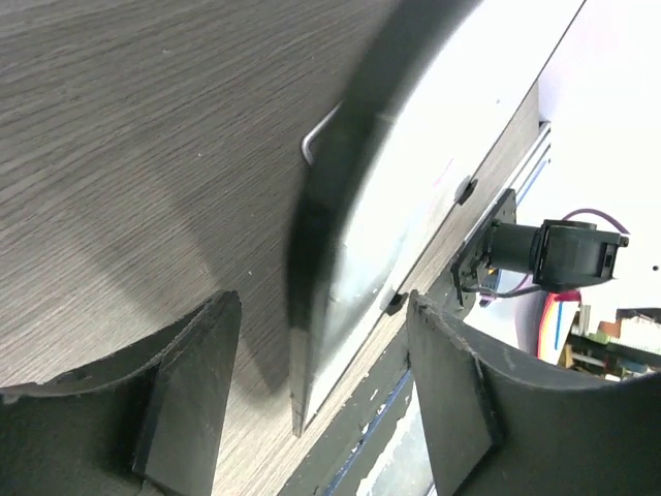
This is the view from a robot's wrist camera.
> Find the distance between the spot at (296,182) and the spot at (120,184). Report lengths in centimeters.
Straight line: 11.5 cm.
> From this vantage point, how far off is the spot at (36,181), in centimeters?
16.2 cm.
> Depth reading at the spot at (485,380), in centimeters?
Approximately 7.7 cm.
> I'm trying to tell which is farther from the camera, the spot at (120,184) or the spot at (358,452).
The spot at (358,452).
> Assess if the spot at (296,182) is at a larger distance from the camera than the spot at (164,228). (yes/no)
Yes
> How much distance separates the camera from the spot at (441,295), in centimeters?
That's 47.7 cm.
